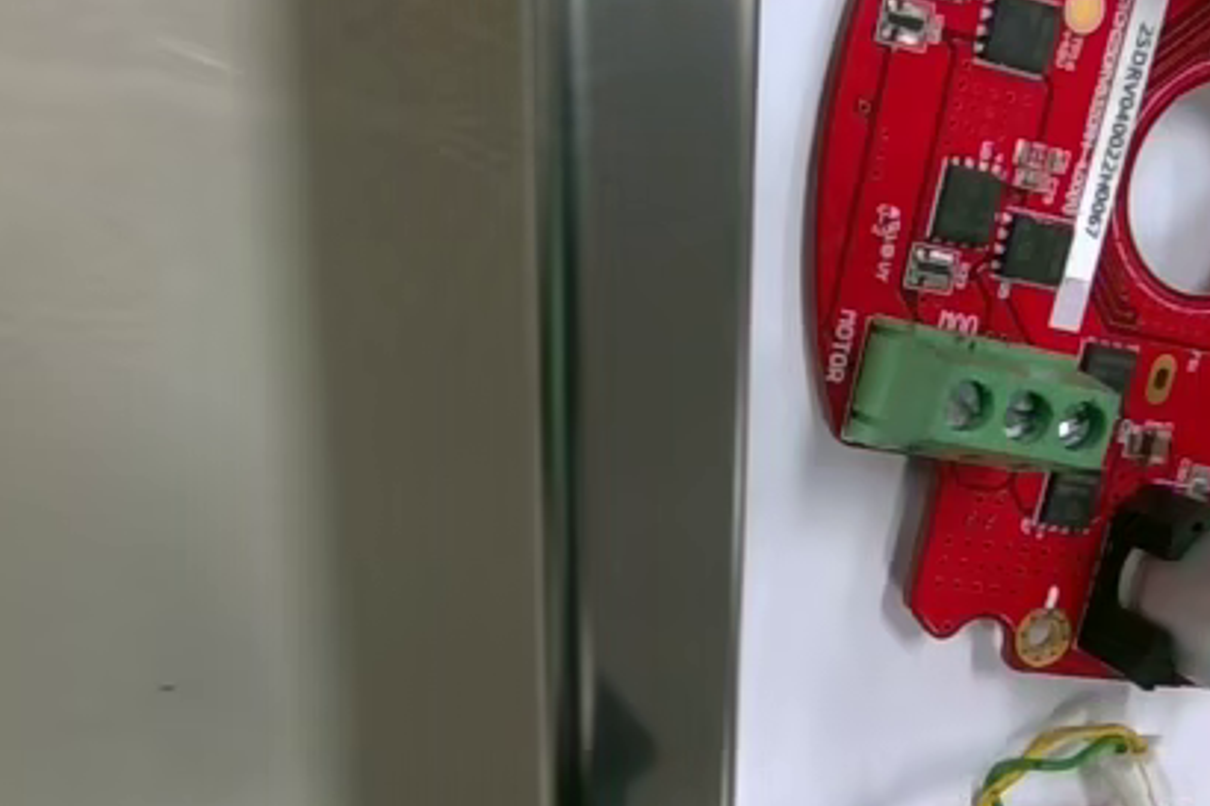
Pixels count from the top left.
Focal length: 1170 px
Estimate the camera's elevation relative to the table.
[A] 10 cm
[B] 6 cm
A
